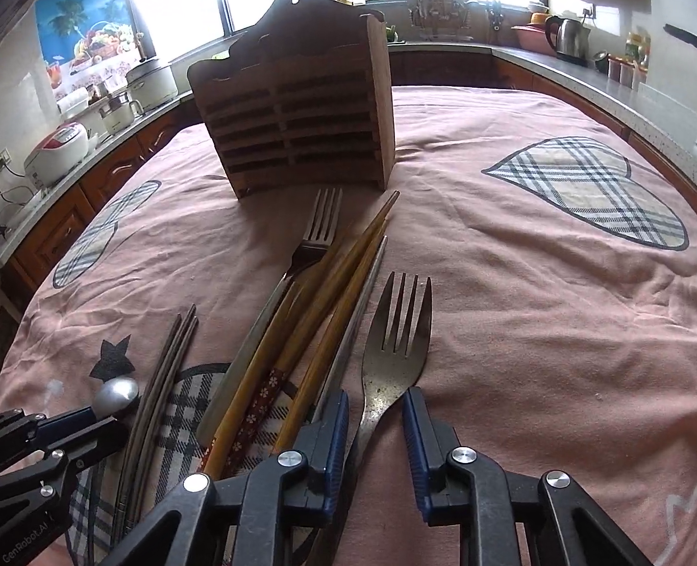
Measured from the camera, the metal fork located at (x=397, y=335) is 5 in away.
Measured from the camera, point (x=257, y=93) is 8 in away.
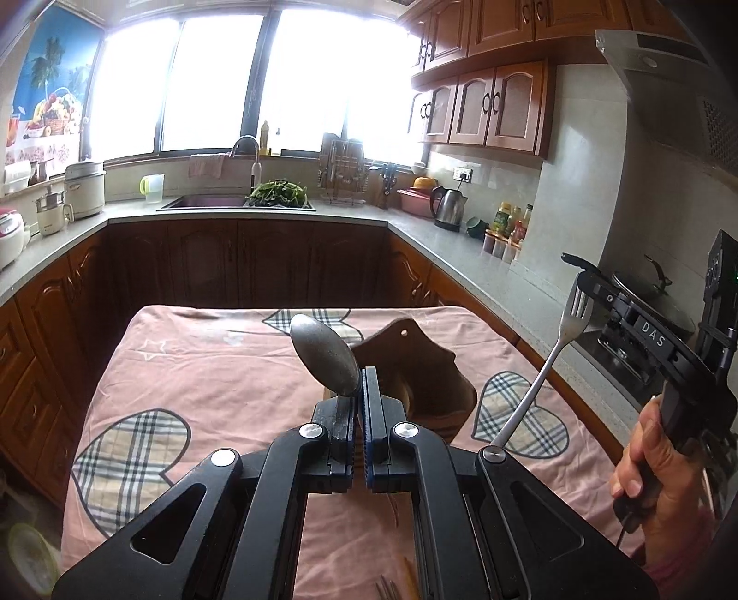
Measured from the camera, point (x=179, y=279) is 48 in away.
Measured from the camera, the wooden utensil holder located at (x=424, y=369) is 12 in away.
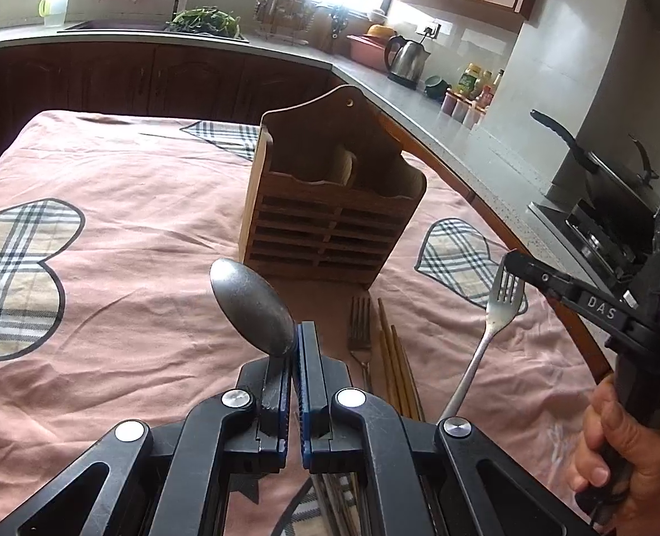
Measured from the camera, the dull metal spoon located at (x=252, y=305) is 4 in away.
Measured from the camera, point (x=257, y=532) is 7 in away.
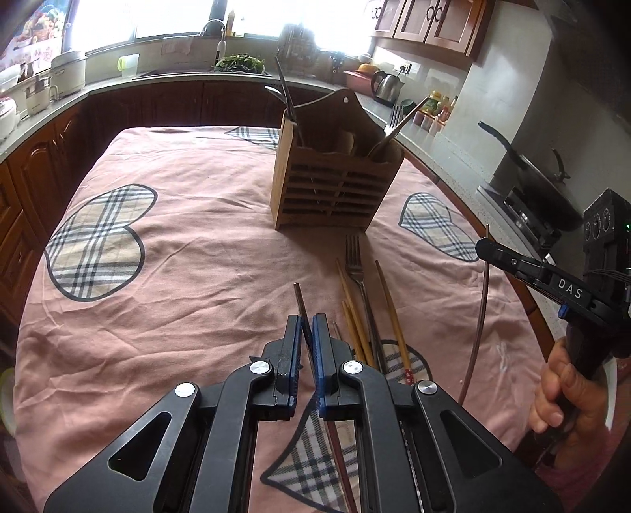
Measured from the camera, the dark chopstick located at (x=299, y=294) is 10 in away.
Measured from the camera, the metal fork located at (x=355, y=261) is 12 in away.
